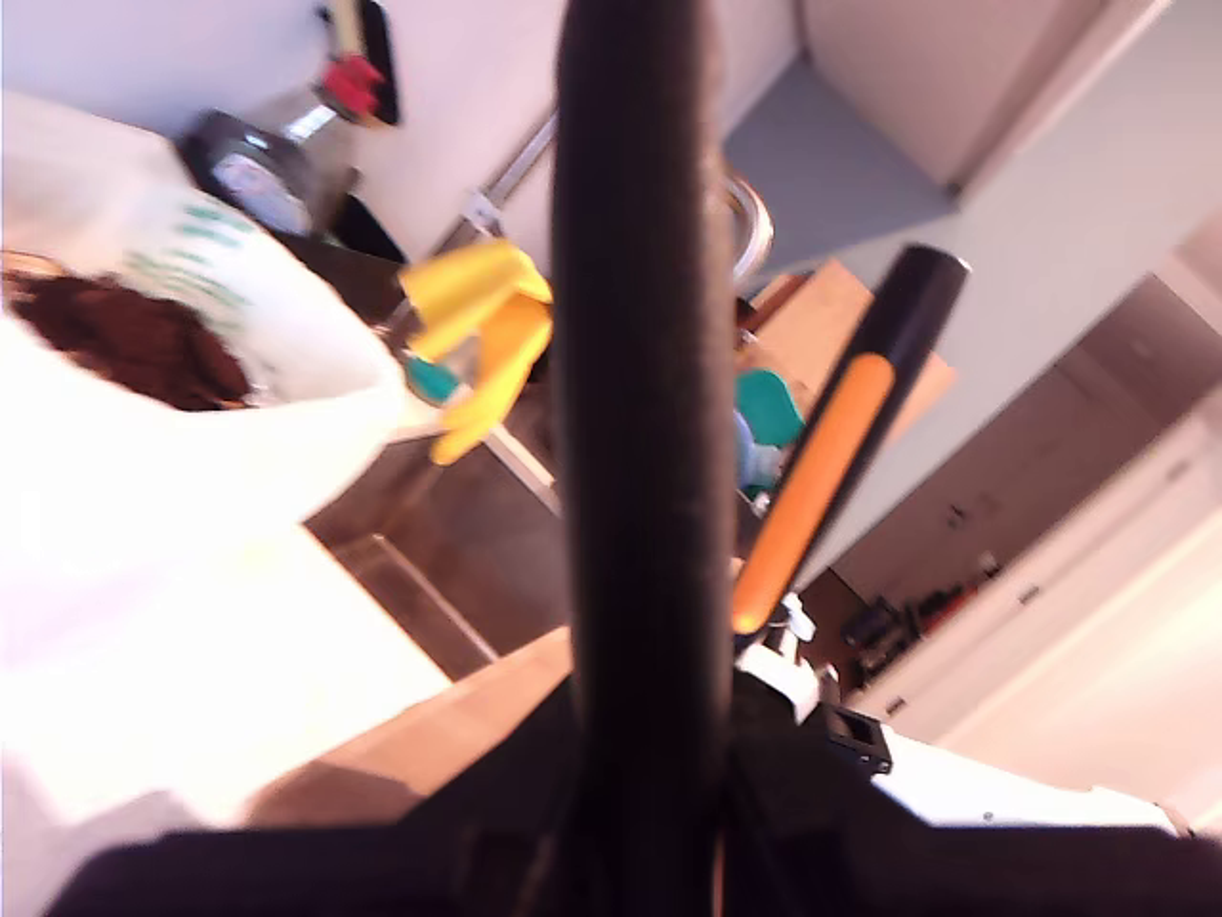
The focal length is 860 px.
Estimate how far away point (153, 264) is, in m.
0.489
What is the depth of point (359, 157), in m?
0.701
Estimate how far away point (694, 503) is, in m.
0.078
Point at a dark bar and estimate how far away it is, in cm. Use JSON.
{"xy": [642, 220], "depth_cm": 7.2}
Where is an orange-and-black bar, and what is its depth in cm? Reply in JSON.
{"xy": [881, 363], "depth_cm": 22.4}
